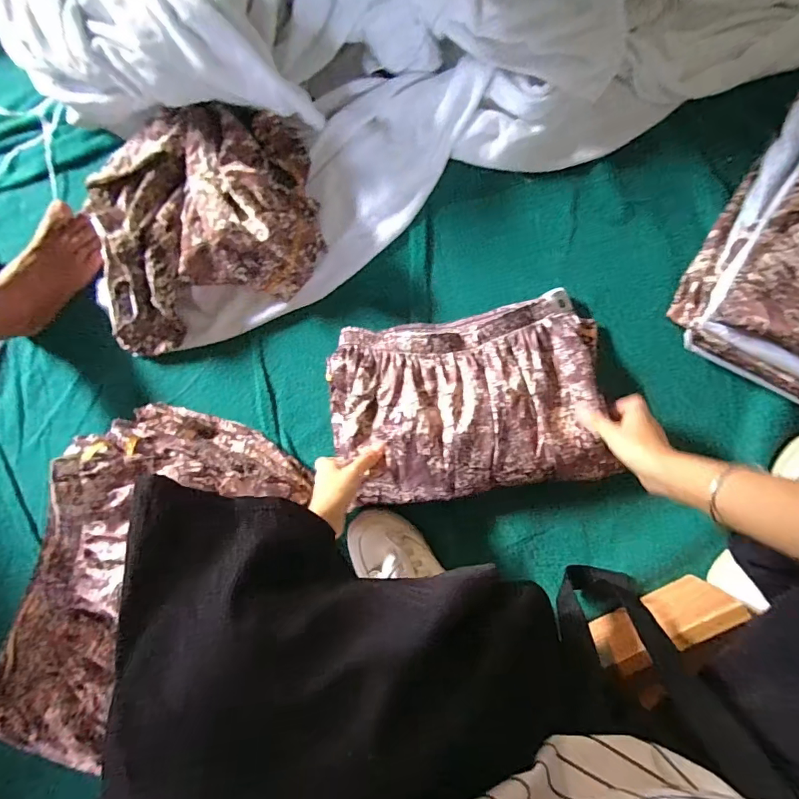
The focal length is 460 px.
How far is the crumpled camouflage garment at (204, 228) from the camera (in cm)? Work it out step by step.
Opposite edges: (133, 136), (180, 346)
Real span ≈ 28.9 cm
Span in the image = √((180 − 133)² + (346 − 136)²) = 215 px
Depth = focal length × real span / span in the image = 460 × 28.9 / 215 = 61.8 cm
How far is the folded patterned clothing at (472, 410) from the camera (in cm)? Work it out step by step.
Opposite edges: (331, 430), (598, 385)
Real span ≈ 34.1 cm
Span in the image = √((598 − 331)² + (430 − 385)²) = 271 px
Depth = focal length × real span / span in the image = 460 × 34.1 / 271 = 57.9 cm
